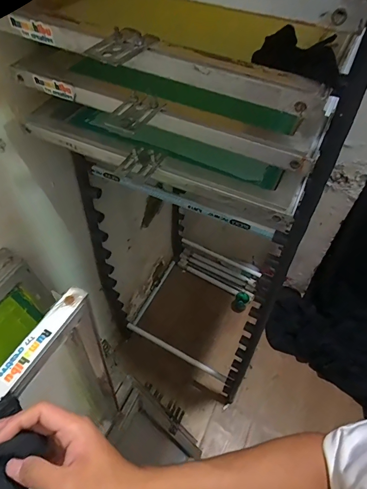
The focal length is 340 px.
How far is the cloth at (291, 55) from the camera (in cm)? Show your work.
Edge pixels: (253, 52), (343, 83)
Real size ≈ 10.8 cm
Size in the image = √((343 − 253)² + (83 − 52)²) = 95 px
Depth = focal length × real size / size in the image = 340 × 10.8 / 95 = 38.7 cm
